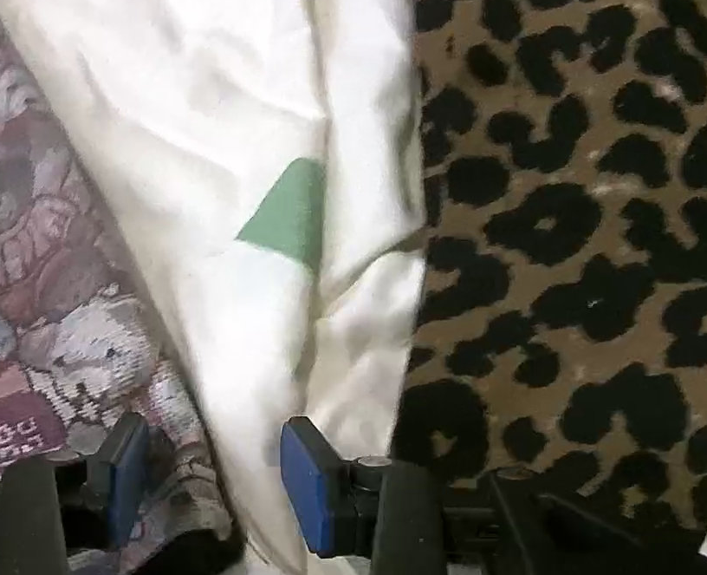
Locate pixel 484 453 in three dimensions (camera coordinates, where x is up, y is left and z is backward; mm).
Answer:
(-42, -35, -163)

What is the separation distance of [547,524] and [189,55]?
0.227 metres

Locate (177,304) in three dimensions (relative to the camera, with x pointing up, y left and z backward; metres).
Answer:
(-0.005, 0.054, -0.193)

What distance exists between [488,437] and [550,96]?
91 mm

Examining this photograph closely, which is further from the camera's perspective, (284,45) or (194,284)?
(284,45)

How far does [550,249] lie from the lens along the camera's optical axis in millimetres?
170

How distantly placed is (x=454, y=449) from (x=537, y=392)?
0.027 m

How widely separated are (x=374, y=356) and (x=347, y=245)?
36mm

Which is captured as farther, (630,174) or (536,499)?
(630,174)

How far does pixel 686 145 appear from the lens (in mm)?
156

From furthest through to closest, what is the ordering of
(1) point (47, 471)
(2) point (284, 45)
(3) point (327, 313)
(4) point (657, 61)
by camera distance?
(2) point (284, 45), (3) point (327, 313), (4) point (657, 61), (1) point (47, 471)

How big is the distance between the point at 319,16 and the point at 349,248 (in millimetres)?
105

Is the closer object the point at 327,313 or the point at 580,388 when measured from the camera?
the point at 580,388

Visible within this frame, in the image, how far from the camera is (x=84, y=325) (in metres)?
0.172

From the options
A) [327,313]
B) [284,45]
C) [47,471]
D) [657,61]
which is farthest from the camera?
[284,45]

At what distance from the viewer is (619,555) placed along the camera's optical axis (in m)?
0.069

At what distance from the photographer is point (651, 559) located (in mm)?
67

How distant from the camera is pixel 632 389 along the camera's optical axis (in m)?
0.156

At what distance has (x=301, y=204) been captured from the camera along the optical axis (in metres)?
0.203

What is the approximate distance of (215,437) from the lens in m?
0.171

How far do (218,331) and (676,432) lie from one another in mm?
130

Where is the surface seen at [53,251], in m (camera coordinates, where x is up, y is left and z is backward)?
(0.011, 0.093, -0.186)

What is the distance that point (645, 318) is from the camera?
0.526ft
